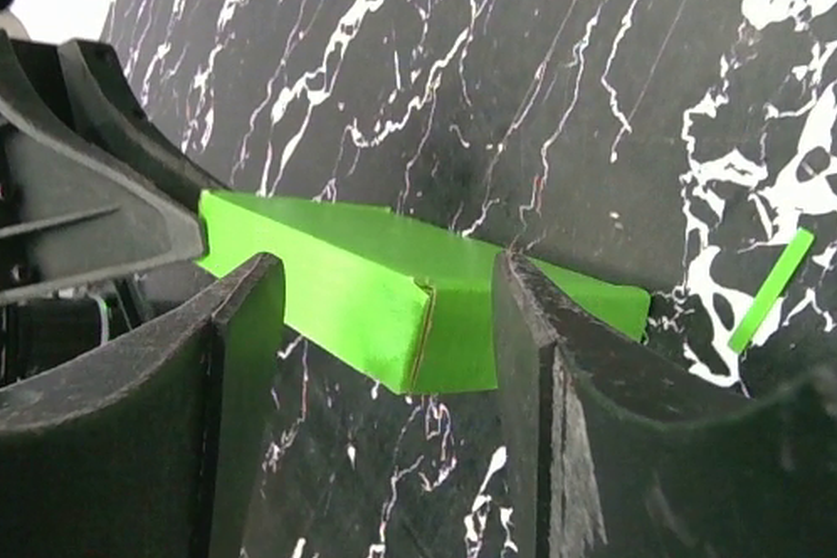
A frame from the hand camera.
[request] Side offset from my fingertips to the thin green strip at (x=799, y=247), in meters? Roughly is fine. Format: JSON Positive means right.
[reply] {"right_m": 0.10}
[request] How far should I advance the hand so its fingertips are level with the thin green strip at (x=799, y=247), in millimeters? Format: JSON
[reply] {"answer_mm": 17}
